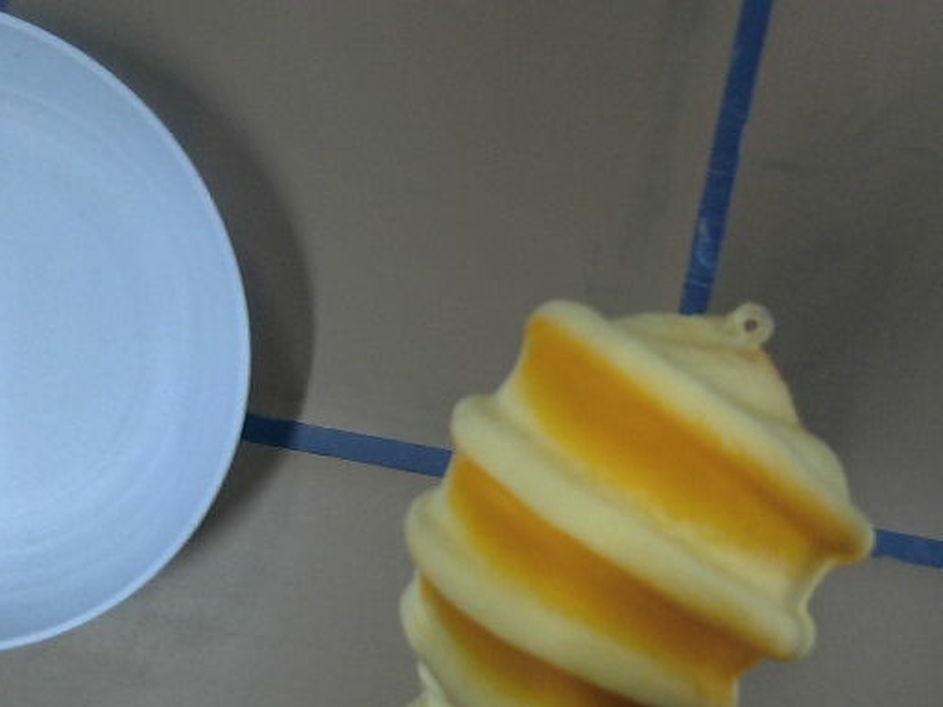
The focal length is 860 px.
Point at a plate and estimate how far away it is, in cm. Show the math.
Location: (72, 323)
Edge pixels: (71, 48), (71, 626)
Apparent size = 626 − 48 = 578 px
Physical size ≈ 17.9 cm
Distance = focal length × physical size / apparent size = 860 × 17.9 / 578 = 26.6 cm
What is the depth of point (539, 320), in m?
0.135
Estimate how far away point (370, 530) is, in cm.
30.2
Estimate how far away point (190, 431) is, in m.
0.284
